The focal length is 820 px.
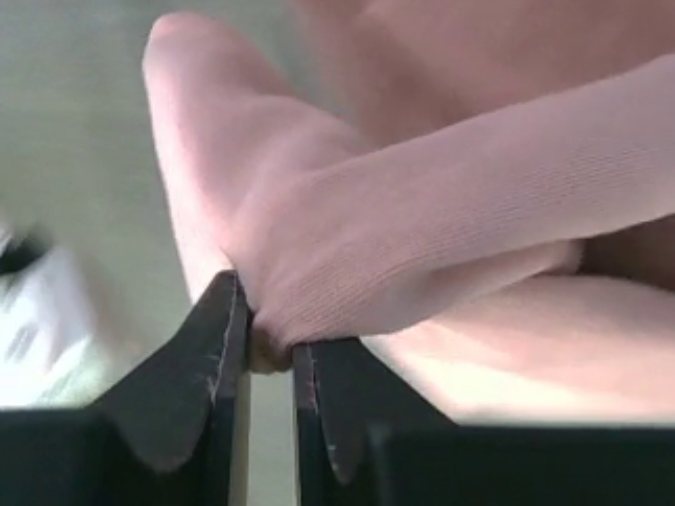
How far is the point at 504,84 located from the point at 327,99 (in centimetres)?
8.8

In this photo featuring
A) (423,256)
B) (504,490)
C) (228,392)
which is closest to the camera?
(504,490)

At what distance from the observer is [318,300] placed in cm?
12.1

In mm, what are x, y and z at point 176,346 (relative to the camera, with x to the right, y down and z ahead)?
(-20, 12, 104)

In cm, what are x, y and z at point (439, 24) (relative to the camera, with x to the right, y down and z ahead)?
(3.5, -7.8, 27.7)

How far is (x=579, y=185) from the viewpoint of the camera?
150 millimetres

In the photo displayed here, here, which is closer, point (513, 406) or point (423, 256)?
point (423, 256)

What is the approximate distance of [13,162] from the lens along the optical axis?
0.525 metres

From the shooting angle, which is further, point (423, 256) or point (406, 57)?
point (406, 57)

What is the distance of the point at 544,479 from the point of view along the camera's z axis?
0.034m

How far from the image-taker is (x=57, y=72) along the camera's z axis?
0.443 metres

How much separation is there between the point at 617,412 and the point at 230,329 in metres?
0.155

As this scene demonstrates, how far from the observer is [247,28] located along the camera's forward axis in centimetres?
34.5

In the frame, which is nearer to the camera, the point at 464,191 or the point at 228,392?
the point at 228,392

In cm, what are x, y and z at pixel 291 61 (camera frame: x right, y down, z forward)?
(-1.9, -8.0, 33.9)

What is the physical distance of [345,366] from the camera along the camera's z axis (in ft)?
0.324

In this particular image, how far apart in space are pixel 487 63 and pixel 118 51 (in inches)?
8.31

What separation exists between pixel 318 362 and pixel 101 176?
0.399 metres

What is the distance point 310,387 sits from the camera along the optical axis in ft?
0.310

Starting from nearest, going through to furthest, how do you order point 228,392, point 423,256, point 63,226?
point 228,392 → point 423,256 → point 63,226

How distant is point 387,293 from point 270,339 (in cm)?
2.2

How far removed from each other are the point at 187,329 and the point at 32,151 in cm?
43.6

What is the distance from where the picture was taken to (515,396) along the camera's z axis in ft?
0.727
